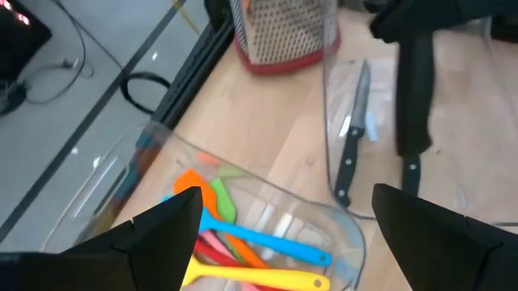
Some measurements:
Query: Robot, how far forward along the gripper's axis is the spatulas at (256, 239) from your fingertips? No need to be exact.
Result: Close to 6 in.
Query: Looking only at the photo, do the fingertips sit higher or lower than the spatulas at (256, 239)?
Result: In the photo, the fingertips appear higher than the spatulas at (256, 239).
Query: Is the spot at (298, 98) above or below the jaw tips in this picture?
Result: In the picture, the spot at (298, 98) is above the jaw tips.
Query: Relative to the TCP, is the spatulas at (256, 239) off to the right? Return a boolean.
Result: False
